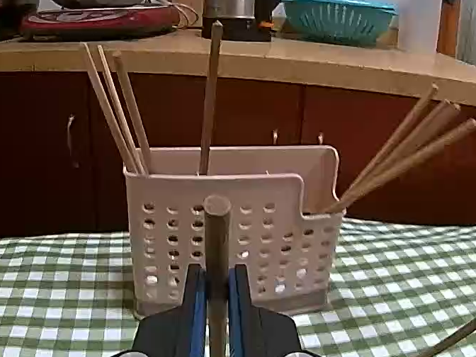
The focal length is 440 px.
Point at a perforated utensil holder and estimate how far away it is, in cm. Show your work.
Pixel: (286, 246)
Edges: (130, 232), (338, 228)
Apparent span = √((338 - 130)² + (232 - 228)²) = 208 px
Actual span ≈ 17.5 cm
Depth = focal length · actual span / apparent span = 440 · 17.5 / 208 = 37.0 cm
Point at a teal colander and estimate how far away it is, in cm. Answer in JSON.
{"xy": [329, 19], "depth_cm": 89.7}
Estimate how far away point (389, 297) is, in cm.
41.7
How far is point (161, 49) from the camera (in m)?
0.70
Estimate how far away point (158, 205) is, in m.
0.33
